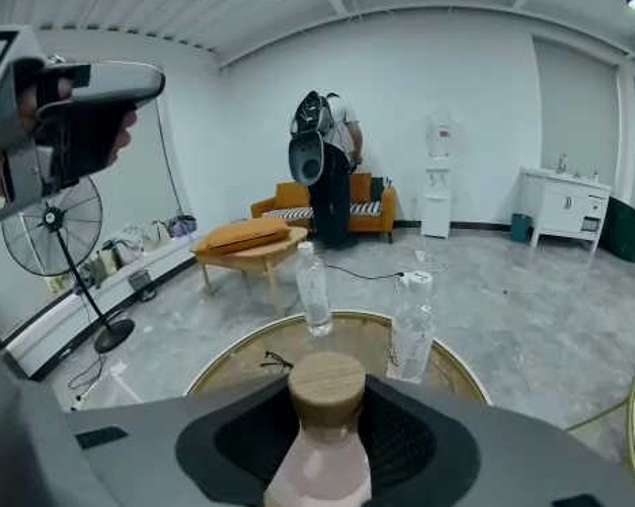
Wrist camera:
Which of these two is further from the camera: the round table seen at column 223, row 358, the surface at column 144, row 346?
the surface at column 144, row 346
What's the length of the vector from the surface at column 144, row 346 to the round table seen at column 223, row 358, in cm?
129.7 centimetres
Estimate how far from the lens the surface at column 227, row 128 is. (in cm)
277.8 centimetres
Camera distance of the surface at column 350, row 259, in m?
1.870 metres
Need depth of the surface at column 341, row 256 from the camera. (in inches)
76.9 inches
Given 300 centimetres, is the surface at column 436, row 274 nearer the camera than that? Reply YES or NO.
YES
